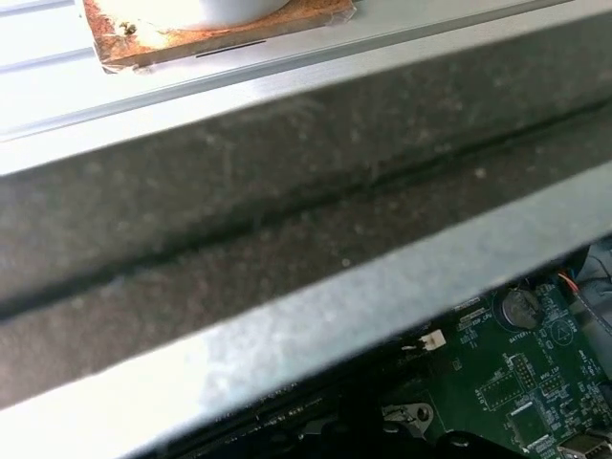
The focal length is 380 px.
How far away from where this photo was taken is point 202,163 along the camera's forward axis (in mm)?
25

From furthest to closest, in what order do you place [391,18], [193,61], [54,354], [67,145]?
[391,18], [193,61], [67,145], [54,354]

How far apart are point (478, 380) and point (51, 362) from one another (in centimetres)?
19.1

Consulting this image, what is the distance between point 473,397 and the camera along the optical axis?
6.82 inches

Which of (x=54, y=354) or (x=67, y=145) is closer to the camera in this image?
(x=54, y=354)

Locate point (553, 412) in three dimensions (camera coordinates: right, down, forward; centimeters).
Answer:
(11.6, 8.4, 17.7)

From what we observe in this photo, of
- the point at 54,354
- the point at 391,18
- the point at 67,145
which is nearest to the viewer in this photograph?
the point at 54,354

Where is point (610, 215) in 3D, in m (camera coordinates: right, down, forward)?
(0.025, -0.001, 0.031)

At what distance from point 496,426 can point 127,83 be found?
0.26m

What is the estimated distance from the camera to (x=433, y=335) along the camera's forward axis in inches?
6.28

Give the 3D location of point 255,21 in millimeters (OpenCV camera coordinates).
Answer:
(-31, -129, 230)

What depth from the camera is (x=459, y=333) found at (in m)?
0.18

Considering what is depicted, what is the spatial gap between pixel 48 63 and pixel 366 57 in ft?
0.61

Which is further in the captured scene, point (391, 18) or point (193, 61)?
point (391, 18)

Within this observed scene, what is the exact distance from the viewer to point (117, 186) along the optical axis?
0.078ft

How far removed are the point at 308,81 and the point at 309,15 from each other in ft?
0.14

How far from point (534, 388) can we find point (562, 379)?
0.02 metres

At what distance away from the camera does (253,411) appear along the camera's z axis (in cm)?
15.7

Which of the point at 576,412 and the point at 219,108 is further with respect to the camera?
the point at 219,108

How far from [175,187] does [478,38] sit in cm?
30.3

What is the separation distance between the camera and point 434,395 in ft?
0.56

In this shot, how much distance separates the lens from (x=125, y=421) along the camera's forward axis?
21 millimetres

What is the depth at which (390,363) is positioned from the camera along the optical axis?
6.69 inches
